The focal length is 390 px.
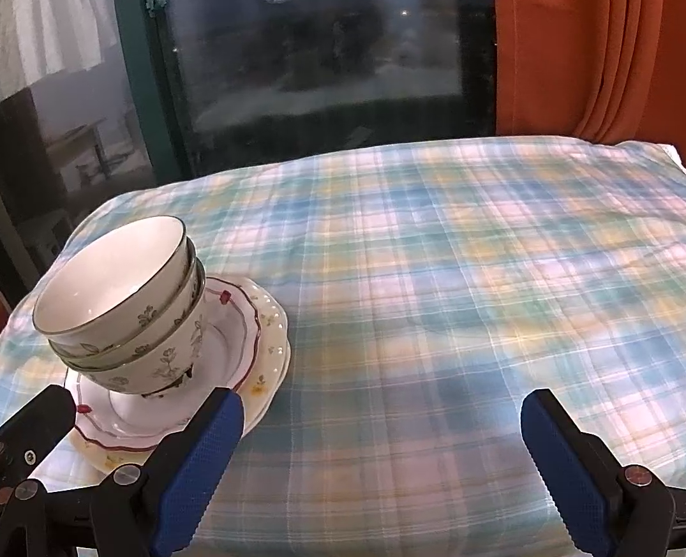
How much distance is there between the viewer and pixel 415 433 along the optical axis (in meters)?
0.253

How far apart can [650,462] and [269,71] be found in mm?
863

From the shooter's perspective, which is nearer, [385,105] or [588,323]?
[588,323]

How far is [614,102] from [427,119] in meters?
0.405

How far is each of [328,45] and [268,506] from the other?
0.784 metres

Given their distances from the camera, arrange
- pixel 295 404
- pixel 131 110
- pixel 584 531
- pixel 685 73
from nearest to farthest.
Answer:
pixel 584 531
pixel 295 404
pixel 685 73
pixel 131 110

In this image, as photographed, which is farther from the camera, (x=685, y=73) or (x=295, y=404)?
(x=685, y=73)

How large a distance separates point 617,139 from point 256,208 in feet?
2.236

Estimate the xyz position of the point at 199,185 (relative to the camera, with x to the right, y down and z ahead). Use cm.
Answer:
(-25.2, -16.1, 64.1)

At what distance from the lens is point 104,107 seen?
83.0 cm

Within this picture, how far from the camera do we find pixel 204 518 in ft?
0.706

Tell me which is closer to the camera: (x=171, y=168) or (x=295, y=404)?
(x=295, y=404)

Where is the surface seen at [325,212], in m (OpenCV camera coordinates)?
(-0.023, -0.086, 0.509)

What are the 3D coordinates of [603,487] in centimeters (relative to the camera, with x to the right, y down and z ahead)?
(5.5, 4.5, 6.2)

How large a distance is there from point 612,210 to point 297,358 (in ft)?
1.495

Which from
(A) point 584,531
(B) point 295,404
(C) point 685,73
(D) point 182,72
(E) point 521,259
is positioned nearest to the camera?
(A) point 584,531

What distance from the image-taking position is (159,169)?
0.785 meters

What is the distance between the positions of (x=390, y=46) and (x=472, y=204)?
1.450 ft

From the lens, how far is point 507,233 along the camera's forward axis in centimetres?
42.7

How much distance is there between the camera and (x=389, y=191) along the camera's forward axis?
0.537 metres

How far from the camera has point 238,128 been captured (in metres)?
0.807

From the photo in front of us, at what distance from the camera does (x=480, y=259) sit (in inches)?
15.50

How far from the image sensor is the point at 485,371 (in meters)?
0.285
